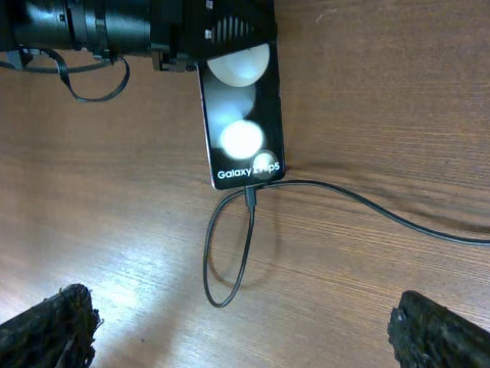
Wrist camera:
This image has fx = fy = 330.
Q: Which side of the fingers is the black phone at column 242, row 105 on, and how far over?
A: Left 0.6 centimeters.
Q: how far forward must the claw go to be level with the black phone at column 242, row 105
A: Around 23.0 centimeters.
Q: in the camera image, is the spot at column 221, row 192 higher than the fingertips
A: Yes.
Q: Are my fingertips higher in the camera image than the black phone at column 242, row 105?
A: No.
